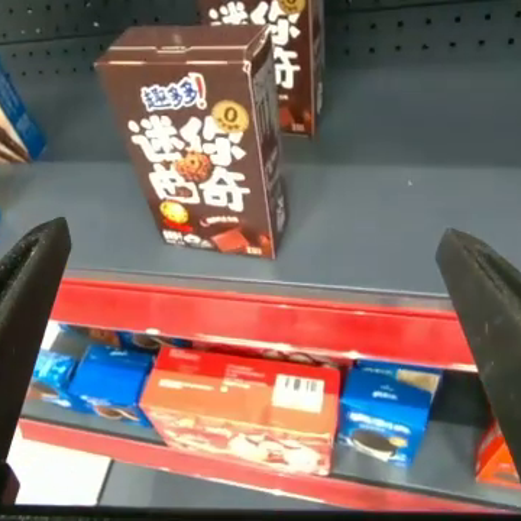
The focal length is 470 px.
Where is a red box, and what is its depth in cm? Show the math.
Pixel: (242, 410)
Endpoints: (141, 397), (336, 424)
Size in pixels = √((336 - 141)² + (424 - 397)²) = 197 px
Real size ≈ 23.8 cm
Distance from the camera = focal length × real size / size in pixels = 470 × 23.8 / 197 = 56.8 cm
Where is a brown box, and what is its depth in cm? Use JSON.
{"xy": [184, 74], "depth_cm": 24.9}
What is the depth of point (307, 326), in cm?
32.2
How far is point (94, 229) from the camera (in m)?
0.40
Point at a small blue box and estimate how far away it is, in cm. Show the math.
Pixel: (391, 390)
Endpoints: (341, 395), (427, 420)
Size in pixels = √((427 - 341)² + (420 - 395)²) = 90 px
Real size ≈ 9.8 cm
Distance from the camera = focal length × real size / size in pixels = 470 × 9.8 / 90 = 51.2 cm
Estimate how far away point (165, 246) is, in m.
0.37
